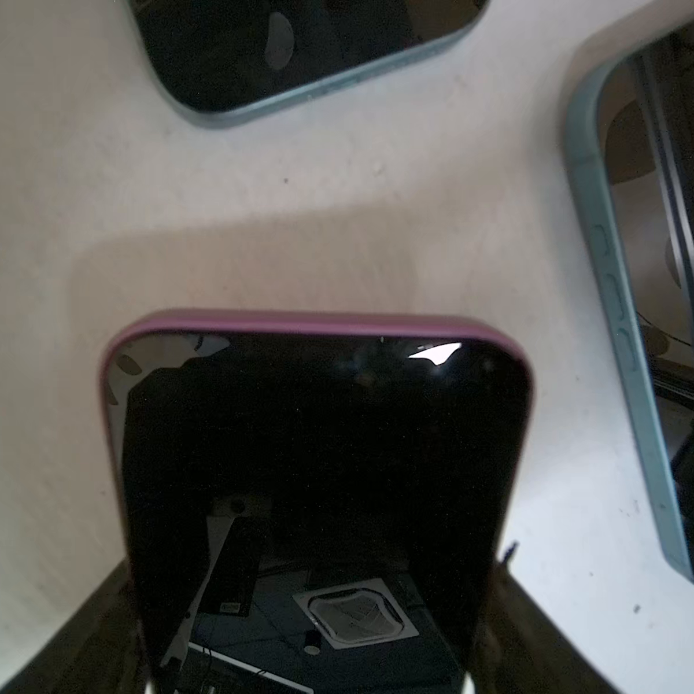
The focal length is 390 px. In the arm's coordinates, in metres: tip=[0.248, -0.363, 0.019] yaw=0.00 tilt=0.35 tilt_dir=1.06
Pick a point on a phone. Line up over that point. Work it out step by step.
Phone: pixel (240, 56)
Spot straight below the gripper: (307, 569)
Offset right in the picture ≈ -0.014 m
Offset up in the picture ≈ 0.104 m
Picture right, in the arm's axes = (cos(yaw), sin(yaw)) = (cos(0.00), sin(0.00)) = (1.000, 0.000)
Picture up, in the arm's axes = (-sin(yaw), cos(yaw)) = (0.000, 1.000)
Move = offset right * picture right + offset up * picture up = -0.014 * (1.000, 0.000) + 0.104 * (0.000, 1.000) = (-0.014, 0.104) m
Goal = tip + move = (0.248, -0.363) + (-0.014, 0.104) = (0.234, -0.259) m
Distance to move = sqrt((-0.014)^2 + 0.104^2) = 0.105 m
Lined up before the move (within 0.02 m)? 0.105 >= 0.02, so no
